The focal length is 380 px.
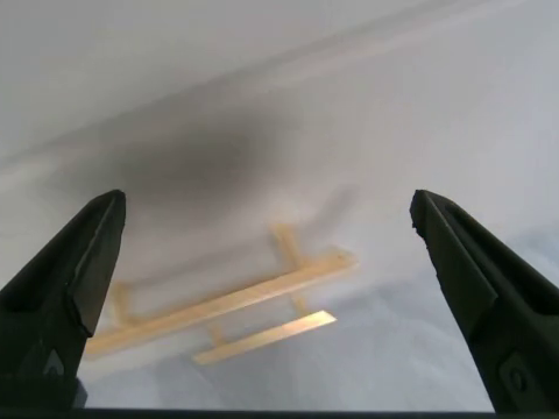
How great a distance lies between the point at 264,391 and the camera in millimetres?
596

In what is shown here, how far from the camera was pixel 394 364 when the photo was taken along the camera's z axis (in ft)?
1.967

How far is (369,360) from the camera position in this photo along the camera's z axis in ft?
1.981

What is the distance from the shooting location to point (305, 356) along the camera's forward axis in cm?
60.9

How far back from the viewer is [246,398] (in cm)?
59.3

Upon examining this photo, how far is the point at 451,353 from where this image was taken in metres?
0.602

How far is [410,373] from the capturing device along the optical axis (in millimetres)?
594

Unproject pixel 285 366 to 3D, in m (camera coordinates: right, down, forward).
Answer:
(0.009, 0.248, 0.606)

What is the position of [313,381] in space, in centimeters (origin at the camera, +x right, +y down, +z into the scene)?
(5.2, 26.6, 59.7)

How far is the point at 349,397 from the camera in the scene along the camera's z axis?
23.09 inches

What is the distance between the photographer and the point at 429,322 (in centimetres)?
61.8

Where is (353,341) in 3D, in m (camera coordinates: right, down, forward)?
(0.115, 0.209, 0.614)
